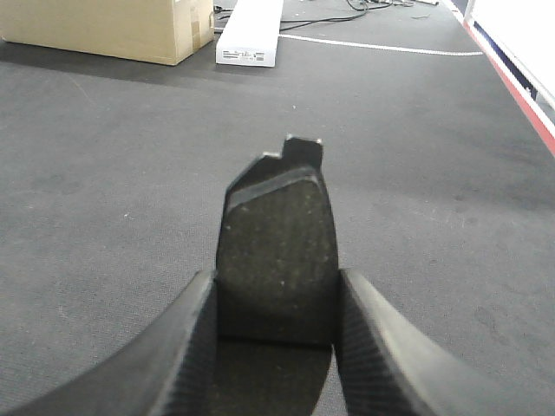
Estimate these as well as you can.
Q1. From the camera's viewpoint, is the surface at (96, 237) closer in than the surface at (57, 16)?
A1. yes

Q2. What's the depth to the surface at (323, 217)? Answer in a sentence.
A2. From the viewpoint of this photo, the surface at (323, 217) is 4.6 inches away.

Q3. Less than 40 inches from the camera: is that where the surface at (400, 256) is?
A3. yes

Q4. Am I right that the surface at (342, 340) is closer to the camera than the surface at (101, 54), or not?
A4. yes

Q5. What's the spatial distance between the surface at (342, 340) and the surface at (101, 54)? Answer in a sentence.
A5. The distance separating the surface at (342, 340) and the surface at (101, 54) is roughly 41.7 inches.

